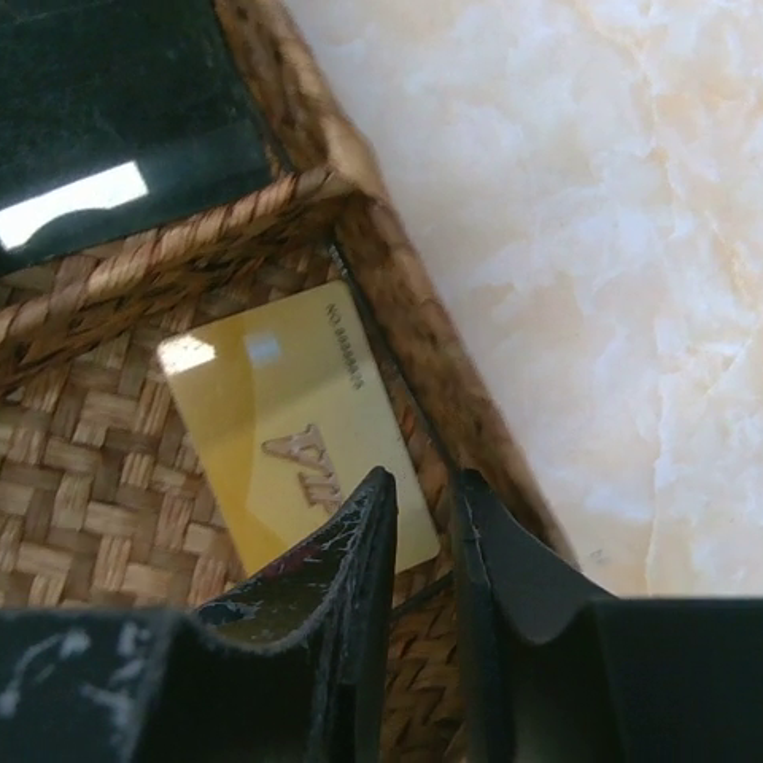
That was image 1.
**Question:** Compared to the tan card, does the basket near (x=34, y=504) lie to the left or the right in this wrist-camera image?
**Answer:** Left.

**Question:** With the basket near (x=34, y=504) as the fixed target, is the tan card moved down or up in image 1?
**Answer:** Down.

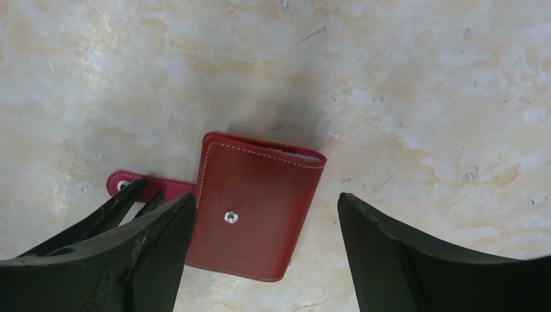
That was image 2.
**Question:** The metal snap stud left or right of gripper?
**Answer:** Left.

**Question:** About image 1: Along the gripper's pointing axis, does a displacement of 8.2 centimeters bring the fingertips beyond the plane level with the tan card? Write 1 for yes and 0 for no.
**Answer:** 1

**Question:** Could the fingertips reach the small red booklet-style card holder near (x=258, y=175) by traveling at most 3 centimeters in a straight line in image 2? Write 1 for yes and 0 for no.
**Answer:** 1

